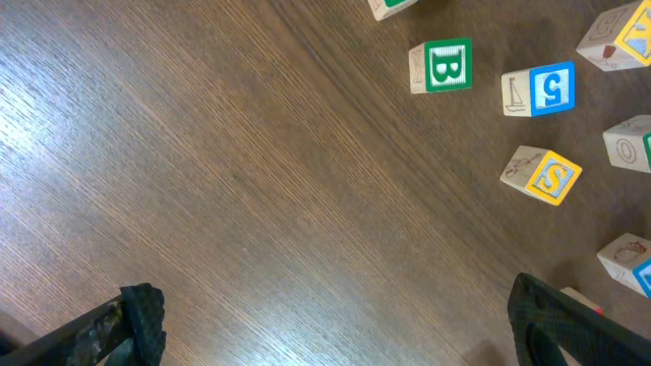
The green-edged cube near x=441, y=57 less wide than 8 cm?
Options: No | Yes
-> Yes
